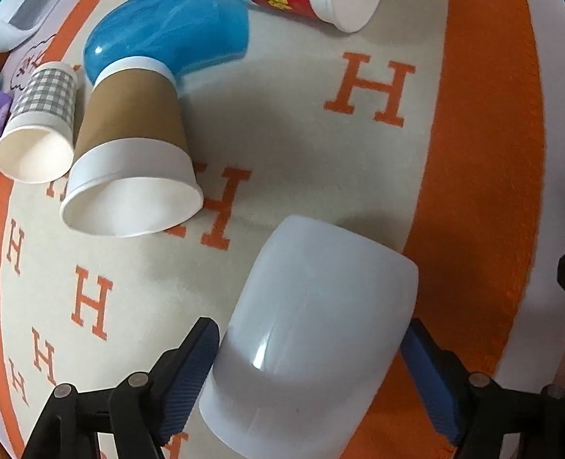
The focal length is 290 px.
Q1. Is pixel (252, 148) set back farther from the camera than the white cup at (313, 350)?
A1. Yes.

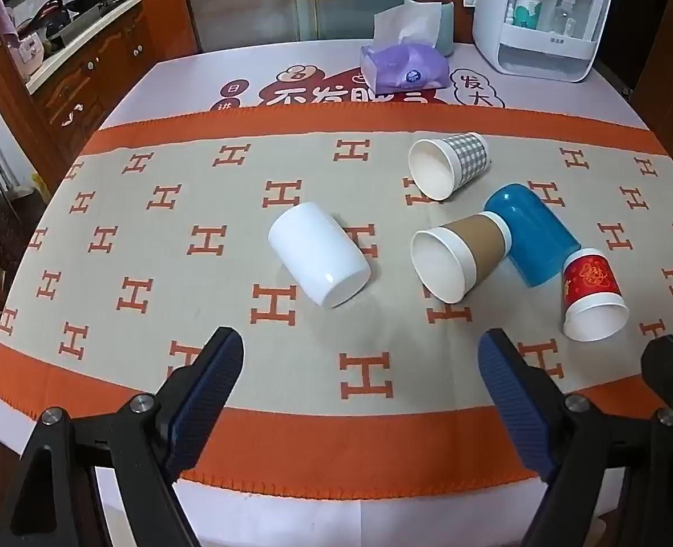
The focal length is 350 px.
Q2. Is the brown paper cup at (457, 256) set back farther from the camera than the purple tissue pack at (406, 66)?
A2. No.

